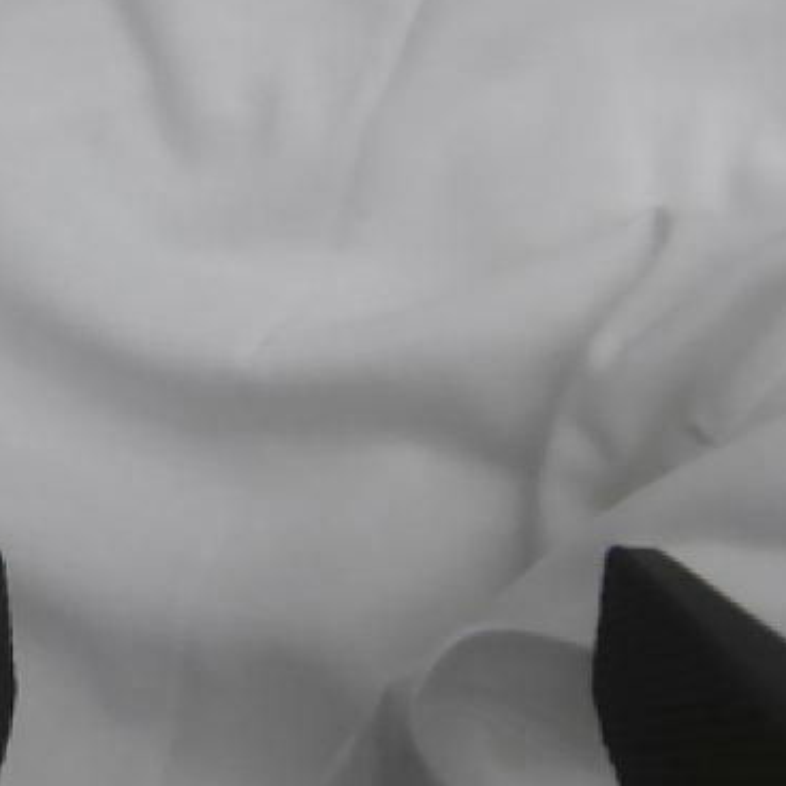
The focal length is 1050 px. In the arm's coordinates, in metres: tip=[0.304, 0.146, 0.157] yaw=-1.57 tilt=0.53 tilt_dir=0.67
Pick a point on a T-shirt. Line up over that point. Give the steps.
T-shirt: at (246, 206)
Spot straight below the gripper: (426, 546)
Gap right in the image: about -0.037 m
Gap up in the image: about 0.064 m
Image right, in the arm's axes = (cos(yaw), sin(yaw)) = (cos(-1.57), sin(-1.57)) = (0.001, -1.000)
Image up, in the arm's axes = (-sin(yaw), cos(yaw)) = (1.000, 0.001)
Move = gap right * image right + gap up * image up = -0.037 * (0.001, -1.000) + 0.064 * (1.000, 0.001) = (0.064, 0.037) m
New position = tip + move = (0.304, 0.146) + (0.064, 0.037) = (0.368, 0.183) m
Length of the move = sqrt(0.064^2 + 0.037^2) = 0.074 m
Lined up before the move (within 0.02 m)? 0.074 >= 0.02, so no
